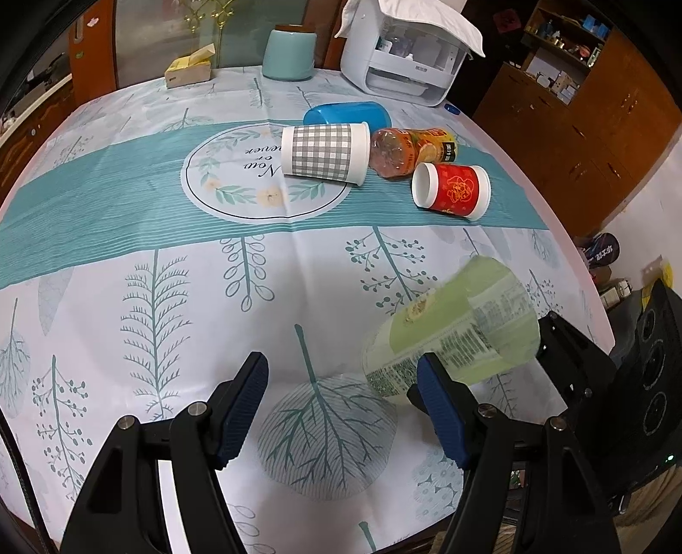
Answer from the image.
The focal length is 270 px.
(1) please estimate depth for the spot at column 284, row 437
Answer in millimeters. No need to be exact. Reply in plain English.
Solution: From the viewpoint of this photo, the spot at column 284, row 437 is 145mm away.
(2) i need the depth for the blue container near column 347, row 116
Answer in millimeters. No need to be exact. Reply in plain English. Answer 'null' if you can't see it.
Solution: In camera coordinates, the blue container near column 347, row 116 has a depth of 282mm.
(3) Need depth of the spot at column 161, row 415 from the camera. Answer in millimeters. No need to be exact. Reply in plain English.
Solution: The spot at column 161, row 415 has a depth from the camera of 129mm.
